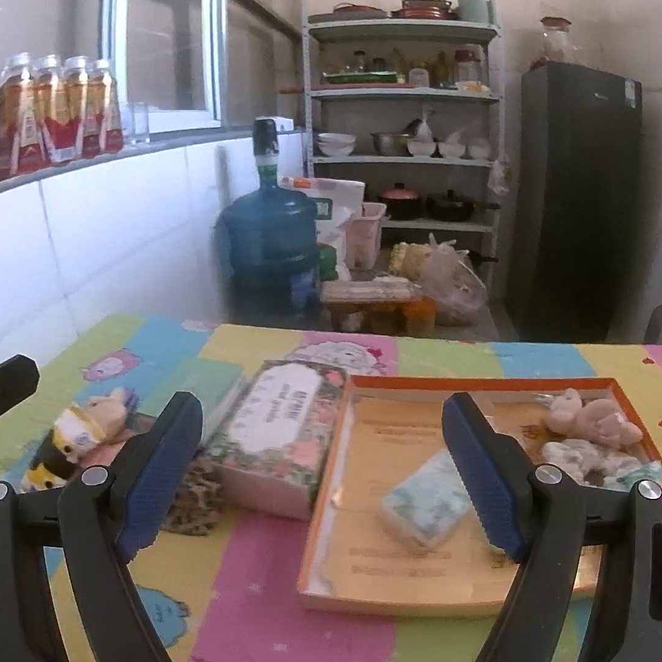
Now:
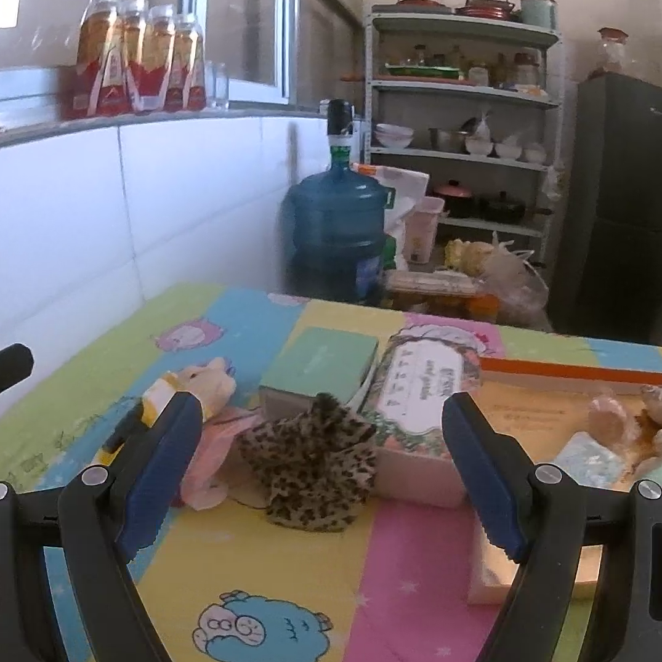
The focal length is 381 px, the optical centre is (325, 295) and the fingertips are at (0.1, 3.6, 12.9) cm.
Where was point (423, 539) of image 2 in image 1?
[274, 546]
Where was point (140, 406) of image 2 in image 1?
[52, 432]
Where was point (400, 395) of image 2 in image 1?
[249, 418]
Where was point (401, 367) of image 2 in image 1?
[258, 391]
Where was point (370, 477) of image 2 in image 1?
[211, 490]
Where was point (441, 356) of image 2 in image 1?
[299, 379]
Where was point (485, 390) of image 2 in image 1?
[362, 406]
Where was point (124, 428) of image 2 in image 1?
[42, 451]
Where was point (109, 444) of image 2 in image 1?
[31, 465]
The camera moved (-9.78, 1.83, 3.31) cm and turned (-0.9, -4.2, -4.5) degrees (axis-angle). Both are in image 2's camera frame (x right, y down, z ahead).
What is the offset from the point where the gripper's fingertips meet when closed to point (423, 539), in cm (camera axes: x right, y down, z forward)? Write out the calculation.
In image 1: (274, 546)
Lens distortion: too large to triangulate
Estimated depth: about 20.4 cm
Right of the camera: about 6.4 cm
Down from the camera: about 15.8 cm
From the fingertips = (right, down, depth) - fingertips = (6.4, 15.8, 20.4) - (0.1, 3.6, 12.9) = (6.3, 12.2, 7.5) cm
Between the fingers? no
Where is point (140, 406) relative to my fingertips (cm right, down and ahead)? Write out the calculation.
In image 1: (52, 432)
Lens distortion: too large to triangulate
Estimated depth: about 24.2 cm
Right of the camera: about -13.3 cm
Down from the camera: about 8.0 cm
From the fingertips = (right, down, depth) - fingertips = (-13.3, 8.0, 24.2) - (0.1, 3.6, 12.9) = (-13.4, 4.4, 11.3) cm
Between the fingers? no
